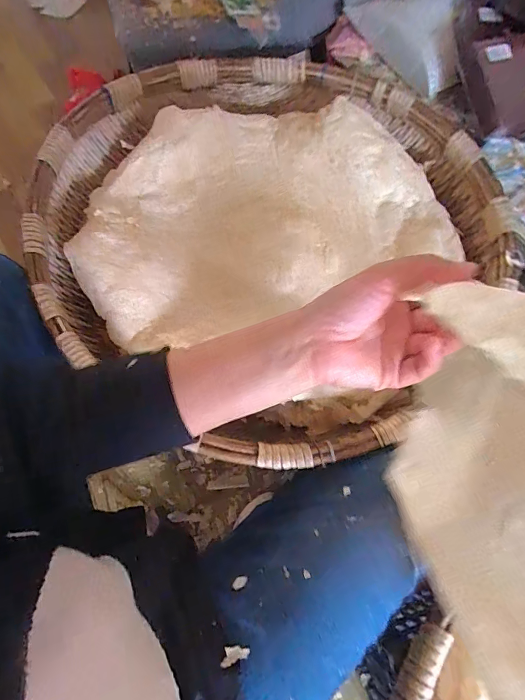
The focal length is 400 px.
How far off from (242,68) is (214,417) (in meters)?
0.677

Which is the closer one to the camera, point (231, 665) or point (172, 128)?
point (231, 665)

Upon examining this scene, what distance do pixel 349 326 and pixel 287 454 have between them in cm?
23.5

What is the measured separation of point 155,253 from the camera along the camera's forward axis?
59.4 centimetres

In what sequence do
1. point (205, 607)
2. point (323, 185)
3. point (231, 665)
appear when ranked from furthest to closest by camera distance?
point (323, 185)
point (205, 607)
point (231, 665)

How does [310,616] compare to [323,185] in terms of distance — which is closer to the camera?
[310,616]

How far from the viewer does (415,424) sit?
16.98 inches

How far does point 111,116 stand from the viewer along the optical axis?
657mm

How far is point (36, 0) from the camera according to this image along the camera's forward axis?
56.28 inches

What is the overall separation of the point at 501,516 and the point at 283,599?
0.224m

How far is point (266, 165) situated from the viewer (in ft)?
2.286

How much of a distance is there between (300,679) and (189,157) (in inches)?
28.28

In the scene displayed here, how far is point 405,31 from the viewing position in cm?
71.9

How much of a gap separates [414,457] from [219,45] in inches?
31.63

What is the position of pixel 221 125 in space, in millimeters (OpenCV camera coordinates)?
(-71, -387, 668)

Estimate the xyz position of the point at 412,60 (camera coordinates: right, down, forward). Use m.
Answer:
(0.284, -0.549, 0.738)

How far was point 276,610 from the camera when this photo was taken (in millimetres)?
392

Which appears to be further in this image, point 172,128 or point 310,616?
point 172,128

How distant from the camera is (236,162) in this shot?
27.24 inches

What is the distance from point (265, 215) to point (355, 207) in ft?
0.497

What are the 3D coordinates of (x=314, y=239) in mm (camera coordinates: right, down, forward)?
(82, -176, 626)

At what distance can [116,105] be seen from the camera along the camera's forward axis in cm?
66.4

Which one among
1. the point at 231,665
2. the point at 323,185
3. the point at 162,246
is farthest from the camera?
the point at 323,185
